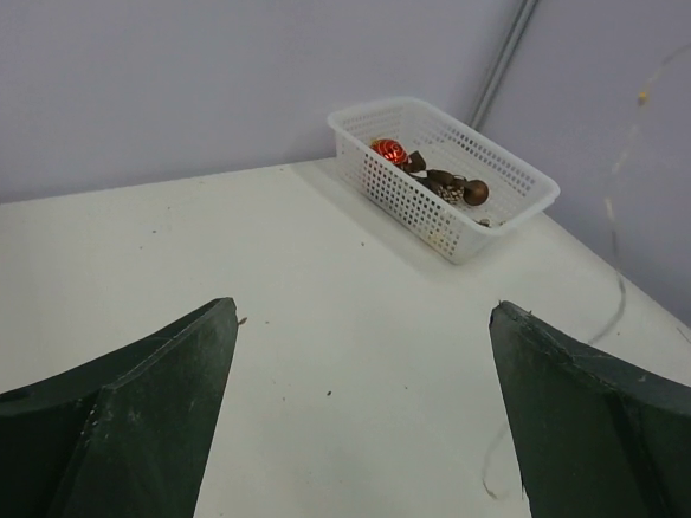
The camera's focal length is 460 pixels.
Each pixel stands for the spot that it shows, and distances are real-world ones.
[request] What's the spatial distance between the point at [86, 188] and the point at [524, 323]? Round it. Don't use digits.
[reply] Sixty-eight centimetres
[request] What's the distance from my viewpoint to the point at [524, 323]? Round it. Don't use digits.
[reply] Twelve centimetres
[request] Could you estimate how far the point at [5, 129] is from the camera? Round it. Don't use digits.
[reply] Fifty-four centimetres
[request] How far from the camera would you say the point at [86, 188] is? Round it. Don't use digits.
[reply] Sixty-five centimetres
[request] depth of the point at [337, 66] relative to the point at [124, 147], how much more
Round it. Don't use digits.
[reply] Eleven centimetres
